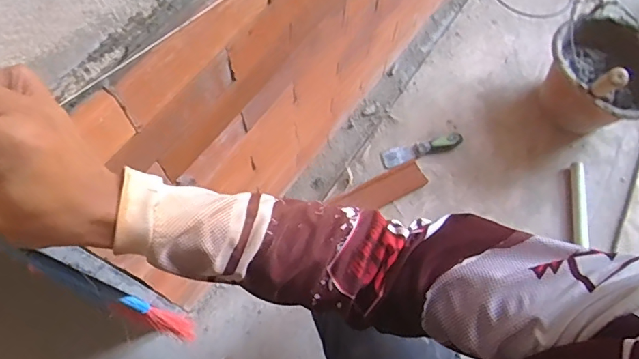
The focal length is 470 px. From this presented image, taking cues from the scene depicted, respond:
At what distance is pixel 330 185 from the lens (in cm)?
102.9

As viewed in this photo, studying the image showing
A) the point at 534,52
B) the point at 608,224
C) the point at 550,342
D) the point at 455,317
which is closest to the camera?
the point at 550,342

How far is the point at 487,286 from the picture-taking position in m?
0.33

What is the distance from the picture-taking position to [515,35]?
120.7 centimetres

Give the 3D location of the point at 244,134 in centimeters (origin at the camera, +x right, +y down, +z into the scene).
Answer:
(-10.5, -6.3, 65.5)

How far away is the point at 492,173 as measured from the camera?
3.533ft

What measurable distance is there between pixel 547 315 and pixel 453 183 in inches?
30.19

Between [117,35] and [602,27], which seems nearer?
[117,35]

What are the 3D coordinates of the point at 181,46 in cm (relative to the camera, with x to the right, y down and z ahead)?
(-12.5, -12.0, 42.0)

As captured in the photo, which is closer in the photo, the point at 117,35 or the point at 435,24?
the point at 117,35

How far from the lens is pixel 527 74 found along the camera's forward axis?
1176 millimetres

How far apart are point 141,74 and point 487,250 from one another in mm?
320

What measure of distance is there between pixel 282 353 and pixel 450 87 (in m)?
0.74

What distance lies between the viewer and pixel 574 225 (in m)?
1.04

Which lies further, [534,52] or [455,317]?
[534,52]

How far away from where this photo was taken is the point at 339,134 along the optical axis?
109.8 centimetres

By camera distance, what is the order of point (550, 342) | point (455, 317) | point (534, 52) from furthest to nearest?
point (534, 52), point (455, 317), point (550, 342)

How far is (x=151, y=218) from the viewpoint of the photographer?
0.31m

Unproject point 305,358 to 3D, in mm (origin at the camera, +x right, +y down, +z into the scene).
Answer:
(-26, 338, 877)

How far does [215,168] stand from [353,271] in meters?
0.31

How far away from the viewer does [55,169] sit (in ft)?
0.88

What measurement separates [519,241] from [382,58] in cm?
78.4

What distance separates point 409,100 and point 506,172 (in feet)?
0.94
